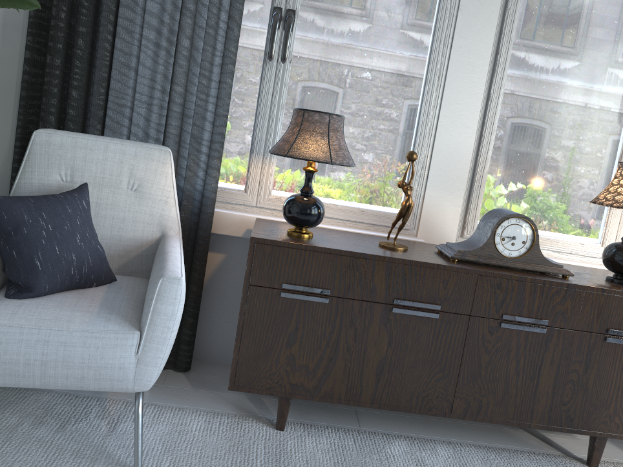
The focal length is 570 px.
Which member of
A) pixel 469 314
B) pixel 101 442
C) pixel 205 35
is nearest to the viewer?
pixel 101 442

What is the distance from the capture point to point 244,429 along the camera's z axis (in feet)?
5.93

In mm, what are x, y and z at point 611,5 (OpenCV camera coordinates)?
(1138, -865, 2129)

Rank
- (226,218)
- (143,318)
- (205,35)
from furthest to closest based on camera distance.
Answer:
(226,218) → (205,35) → (143,318)

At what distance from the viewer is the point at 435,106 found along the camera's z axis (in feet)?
7.04

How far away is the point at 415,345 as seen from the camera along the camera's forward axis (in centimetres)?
178

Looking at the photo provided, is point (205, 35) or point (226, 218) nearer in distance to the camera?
point (205, 35)

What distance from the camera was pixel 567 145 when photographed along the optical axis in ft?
7.26

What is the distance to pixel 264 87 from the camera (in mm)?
2091

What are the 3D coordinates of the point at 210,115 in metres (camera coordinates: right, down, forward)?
(-0.36, -0.42, 2.00)

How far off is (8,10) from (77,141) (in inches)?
25.1

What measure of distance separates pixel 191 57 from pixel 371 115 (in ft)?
2.28

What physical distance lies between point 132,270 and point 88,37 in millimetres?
807

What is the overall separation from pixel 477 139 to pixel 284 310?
1.03 m

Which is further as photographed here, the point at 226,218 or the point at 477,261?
the point at 226,218

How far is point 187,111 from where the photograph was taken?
1.99m

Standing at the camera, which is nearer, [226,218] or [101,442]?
[101,442]

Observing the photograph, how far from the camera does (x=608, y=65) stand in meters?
2.17

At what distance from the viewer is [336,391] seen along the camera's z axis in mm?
1789

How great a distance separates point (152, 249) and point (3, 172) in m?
0.70

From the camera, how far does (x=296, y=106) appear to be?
214 centimetres

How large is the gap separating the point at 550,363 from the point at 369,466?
647 millimetres

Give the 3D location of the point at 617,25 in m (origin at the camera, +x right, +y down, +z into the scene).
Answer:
(1.17, -0.79, 2.14)
